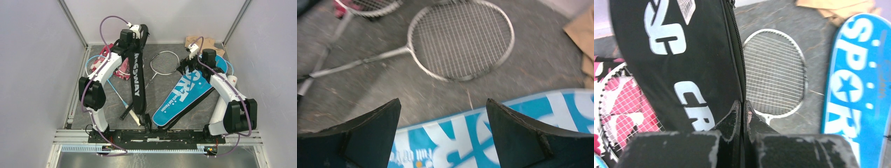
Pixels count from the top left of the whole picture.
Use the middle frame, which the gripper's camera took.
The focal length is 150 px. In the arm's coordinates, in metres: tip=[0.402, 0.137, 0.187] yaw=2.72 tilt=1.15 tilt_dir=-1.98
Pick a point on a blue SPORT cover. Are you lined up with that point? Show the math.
Blue SPORT cover: at (465, 143)
Where the gripper would land if it went straight down: (446, 114)
Offset right in the image ≈ 0.035 m
Offset up in the image ≈ -0.057 m
Image right, in the arm's axes = (cos(yaw), sin(yaw)) = (cos(2.72), sin(2.72)) = (-0.912, 0.409)
Image up, in the arm's axes = (-sin(yaw), cos(yaw)) = (-0.409, -0.912)
Move = offset right × image right + offset up × image up = 0.035 × (-0.912, 0.409) + (-0.057) × (-0.409, -0.912) = (-0.009, 0.066) m
New position = tip + move = (0.402, 0.137) + (-0.009, 0.066) = (0.393, 0.203) m
Distance to move = √((-0.009)² + 0.066²) = 0.067 m
Lined up (within 0.02 m)? 0.067 ≥ 0.02, so no
